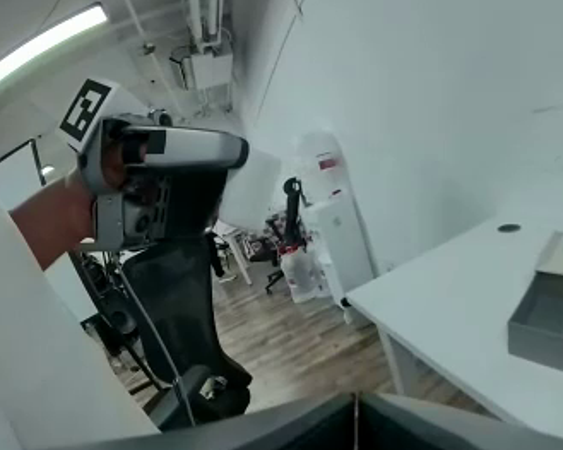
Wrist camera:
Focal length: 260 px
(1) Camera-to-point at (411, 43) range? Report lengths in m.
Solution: Measured from the camera, the point at (411, 43) is 0.755 m away.
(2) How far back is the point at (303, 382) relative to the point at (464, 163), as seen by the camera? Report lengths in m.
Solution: The depth gap between the point at (464, 163) and the farther point at (303, 382) is 0.580 m.
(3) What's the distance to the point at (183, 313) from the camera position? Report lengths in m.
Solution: In this image, the depth of the point at (183, 313) is roughly 0.901 m.
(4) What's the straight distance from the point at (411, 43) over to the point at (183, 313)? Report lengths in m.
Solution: As the crow flies, the point at (411, 43) to the point at (183, 313) is 1.230 m.
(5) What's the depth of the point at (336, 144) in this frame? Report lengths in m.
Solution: The camera is separated from the point at (336, 144) by 1.596 m.
